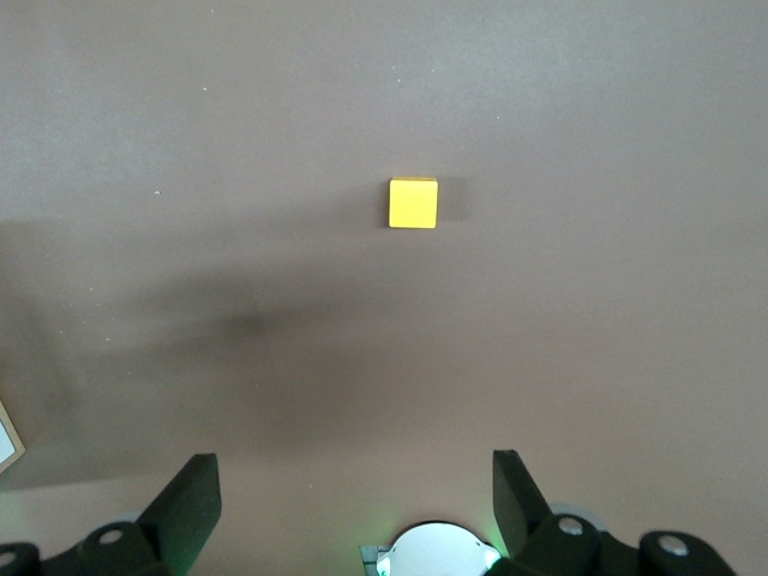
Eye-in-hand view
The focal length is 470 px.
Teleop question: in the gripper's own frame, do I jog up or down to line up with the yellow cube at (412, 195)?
It's up in the gripper's frame.

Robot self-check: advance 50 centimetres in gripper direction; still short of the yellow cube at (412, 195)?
No

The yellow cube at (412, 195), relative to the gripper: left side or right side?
Right, that's it.

